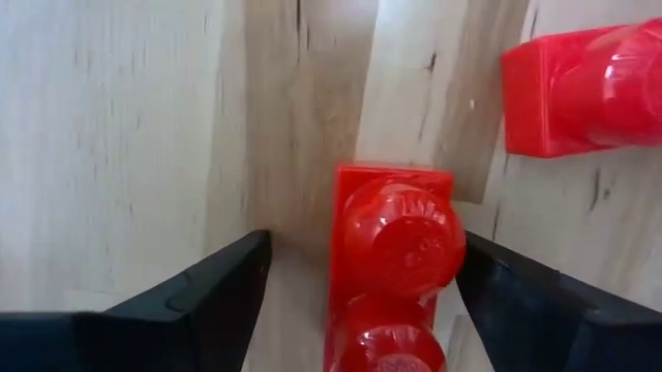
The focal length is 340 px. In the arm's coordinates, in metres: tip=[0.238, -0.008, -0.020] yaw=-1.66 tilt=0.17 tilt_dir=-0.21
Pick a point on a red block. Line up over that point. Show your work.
Red block: pixel (396, 257)
Spot straight below the gripper: (364, 247)
Error right in the image ~ 0.003 m
Error up in the image ~ 0.011 m (as if seen from straight overhead; perspective puts the point's pixel below the landing spot)
Image right, in the arm's axes = (cos(yaw), sin(yaw)) = (cos(-1.66), sin(-1.66)) = (-0.089, -0.996)
Image up, in the arm's axes = (-sin(yaw), cos(yaw)) = (0.996, -0.089)
Move = error right * image right + error up * image up = 0.003 * (-0.089, -0.996) + 0.011 * (0.996, -0.089) = (0.011, -0.004) m
Goal = tip + move = (0.238, -0.008) + (0.011, -0.004) = (0.249, -0.012) m
Length of the move = sqrt(0.011**2 + (-0.004)**2) = 0.012 m
Lined up to begin with (within 0.02 m)? 0.012 < 0.02, so yes
